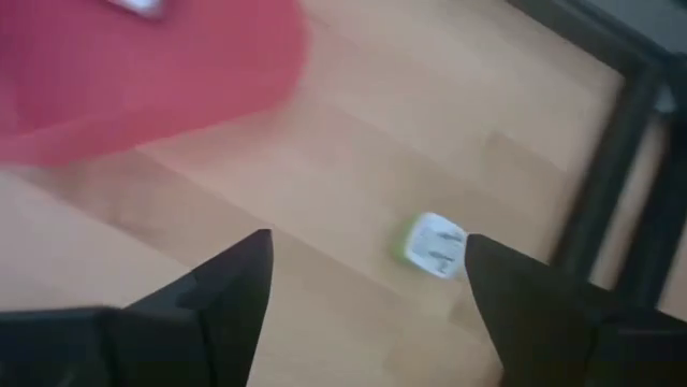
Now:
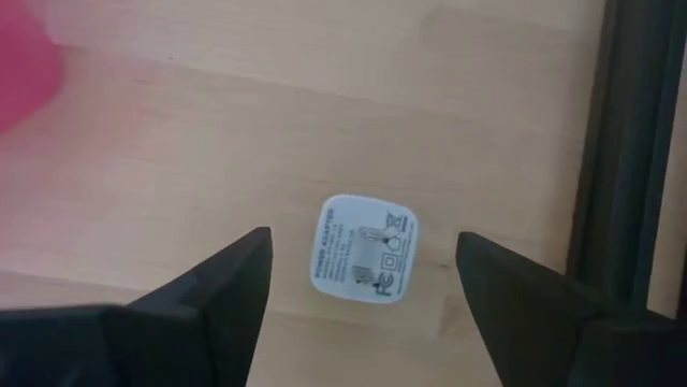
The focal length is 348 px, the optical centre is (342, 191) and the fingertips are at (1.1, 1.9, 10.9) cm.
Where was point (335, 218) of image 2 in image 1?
[424, 223]
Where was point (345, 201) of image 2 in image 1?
[431, 216]
